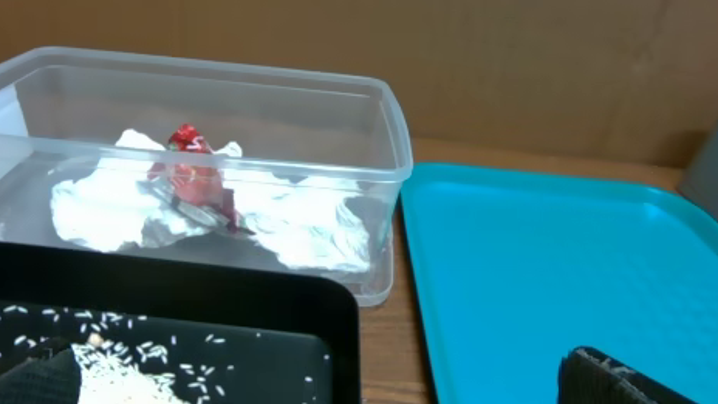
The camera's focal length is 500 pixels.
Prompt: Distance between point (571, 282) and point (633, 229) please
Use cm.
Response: 12.7 cm

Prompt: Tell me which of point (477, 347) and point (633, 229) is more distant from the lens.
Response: Point (633, 229)

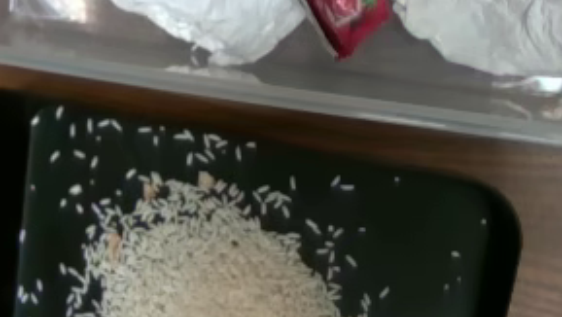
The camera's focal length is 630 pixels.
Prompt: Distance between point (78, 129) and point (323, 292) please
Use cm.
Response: 15.5 cm

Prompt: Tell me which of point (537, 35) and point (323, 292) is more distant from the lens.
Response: Point (323, 292)

